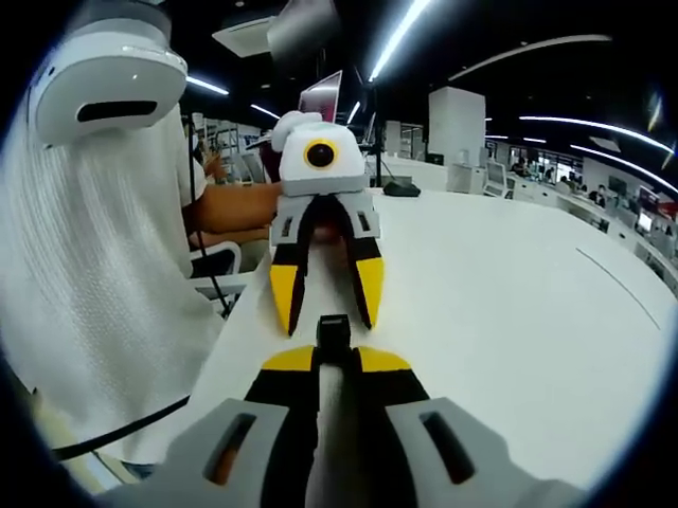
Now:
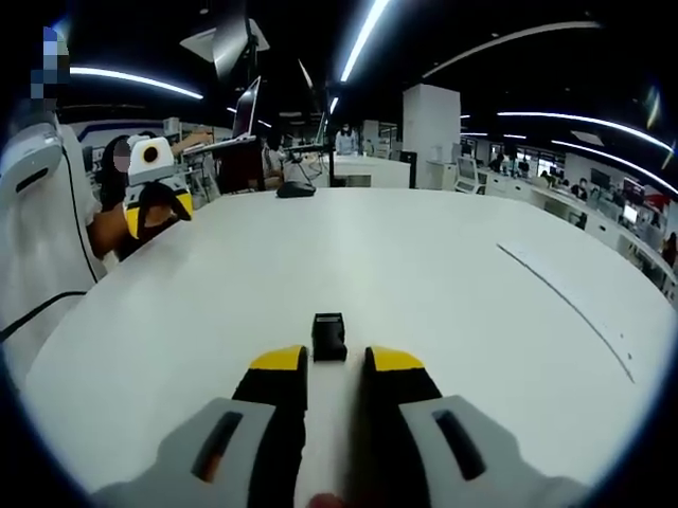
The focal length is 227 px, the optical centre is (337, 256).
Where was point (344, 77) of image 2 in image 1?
[373, 77]
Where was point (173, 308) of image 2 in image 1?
[451, 302]
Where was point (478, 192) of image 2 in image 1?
[506, 196]
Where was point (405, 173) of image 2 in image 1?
[442, 176]
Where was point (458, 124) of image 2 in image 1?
[483, 127]
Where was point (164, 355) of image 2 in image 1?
[498, 343]
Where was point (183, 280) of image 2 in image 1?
[421, 275]
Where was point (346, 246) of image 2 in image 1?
[510, 246]
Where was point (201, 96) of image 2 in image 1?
[227, 92]
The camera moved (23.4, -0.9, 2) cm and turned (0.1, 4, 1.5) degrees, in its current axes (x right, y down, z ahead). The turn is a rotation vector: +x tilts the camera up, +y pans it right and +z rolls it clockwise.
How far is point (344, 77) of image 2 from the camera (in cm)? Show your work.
In image 1: (373, 77)
Lens distortion: too large to triangulate
Depth ≈ 381.6 cm
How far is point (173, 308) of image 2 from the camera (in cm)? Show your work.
In image 1: (451, 302)
Lens distortion: too large to triangulate
Depth ≈ 16.1 cm
